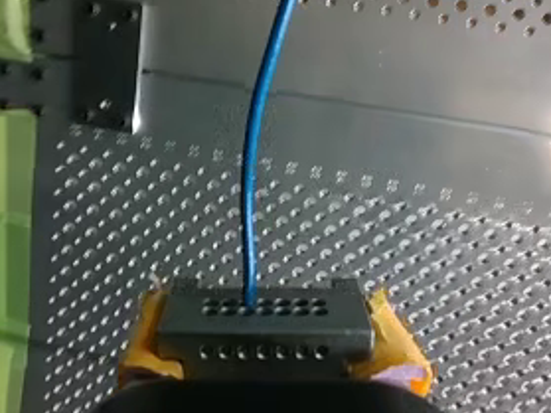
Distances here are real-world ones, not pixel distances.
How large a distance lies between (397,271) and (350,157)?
0.101 metres

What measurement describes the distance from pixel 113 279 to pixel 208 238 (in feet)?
0.312

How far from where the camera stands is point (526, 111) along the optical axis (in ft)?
1.449

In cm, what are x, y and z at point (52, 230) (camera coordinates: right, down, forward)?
(-19.3, 2.0, 50.8)

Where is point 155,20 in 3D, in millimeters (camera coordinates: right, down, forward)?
(-92, -141, 457)

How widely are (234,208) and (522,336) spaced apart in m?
0.254

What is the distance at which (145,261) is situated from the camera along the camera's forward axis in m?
0.505

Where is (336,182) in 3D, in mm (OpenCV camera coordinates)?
(48, -19, 470)

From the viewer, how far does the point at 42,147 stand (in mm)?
491

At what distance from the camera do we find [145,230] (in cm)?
49.8

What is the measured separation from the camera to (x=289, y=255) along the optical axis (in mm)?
489

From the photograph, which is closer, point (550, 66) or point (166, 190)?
point (550, 66)

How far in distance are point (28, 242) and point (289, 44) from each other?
279mm

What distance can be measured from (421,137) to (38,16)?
31.0cm

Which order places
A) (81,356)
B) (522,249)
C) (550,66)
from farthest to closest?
(81,356) → (522,249) → (550,66)

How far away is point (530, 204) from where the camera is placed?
1.498ft

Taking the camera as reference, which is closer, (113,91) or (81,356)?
(113,91)

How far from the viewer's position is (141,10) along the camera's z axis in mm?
452

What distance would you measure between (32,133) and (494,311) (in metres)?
0.402

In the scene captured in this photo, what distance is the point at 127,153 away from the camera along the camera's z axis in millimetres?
484

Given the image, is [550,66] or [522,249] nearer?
[550,66]

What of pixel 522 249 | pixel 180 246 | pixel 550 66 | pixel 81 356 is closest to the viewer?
pixel 550 66

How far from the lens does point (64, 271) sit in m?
0.517
